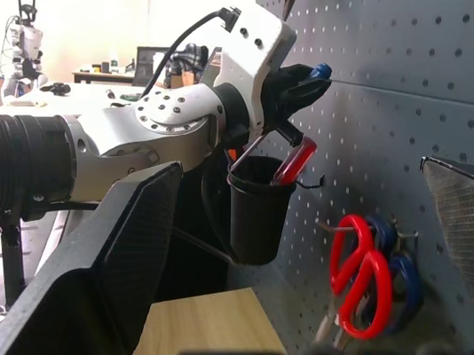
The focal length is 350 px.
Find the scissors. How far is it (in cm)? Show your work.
Position in the image: (366, 262)
Endpoints: (350, 337), (370, 230)
Span in the image = √((370 − 350)² + (337 − 230)²) = 109 px
Physical span ≈ 8.6 cm
Depth = focal length × physical span ÷ span in the image = 350 × 8.6 ÷ 109 = 27.6 cm
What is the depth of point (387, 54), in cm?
30.0
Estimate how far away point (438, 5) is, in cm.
25.2
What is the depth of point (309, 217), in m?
0.424
